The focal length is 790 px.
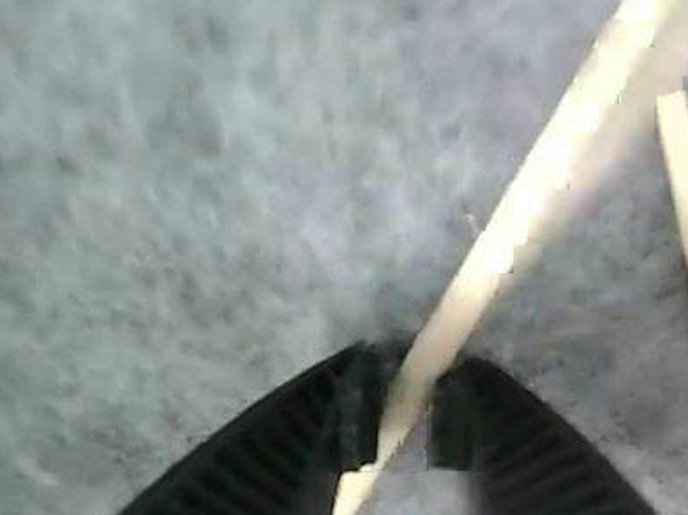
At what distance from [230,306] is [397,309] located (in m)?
0.023

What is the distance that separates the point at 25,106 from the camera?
0.339ft

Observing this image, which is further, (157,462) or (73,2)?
(157,462)

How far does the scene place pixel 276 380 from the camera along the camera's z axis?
11.8 centimetres

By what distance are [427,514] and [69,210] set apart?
0.231 ft

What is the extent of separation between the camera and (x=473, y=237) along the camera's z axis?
104 millimetres

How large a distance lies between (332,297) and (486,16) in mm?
43

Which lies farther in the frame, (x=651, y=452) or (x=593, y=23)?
(x=651, y=452)

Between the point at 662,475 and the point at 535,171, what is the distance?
0.054 m

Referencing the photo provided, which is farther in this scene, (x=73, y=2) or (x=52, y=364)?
(x=52, y=364)

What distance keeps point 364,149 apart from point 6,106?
0.144 feet

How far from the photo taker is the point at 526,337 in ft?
0.361

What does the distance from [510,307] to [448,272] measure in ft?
0.034

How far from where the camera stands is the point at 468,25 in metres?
0.091

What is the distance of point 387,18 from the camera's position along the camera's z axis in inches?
3.61

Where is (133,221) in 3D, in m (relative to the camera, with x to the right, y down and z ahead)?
(-0.027, -0.005, 0.108)

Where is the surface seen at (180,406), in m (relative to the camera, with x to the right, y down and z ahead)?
(-0.024, 0.022, 0.122)

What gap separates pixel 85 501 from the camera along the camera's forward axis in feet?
0.437

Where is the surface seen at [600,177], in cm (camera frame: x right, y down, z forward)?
(3.2, -1.0, 9.8)

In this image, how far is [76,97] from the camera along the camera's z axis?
0.333ft

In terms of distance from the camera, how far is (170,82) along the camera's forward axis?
99 millimetres
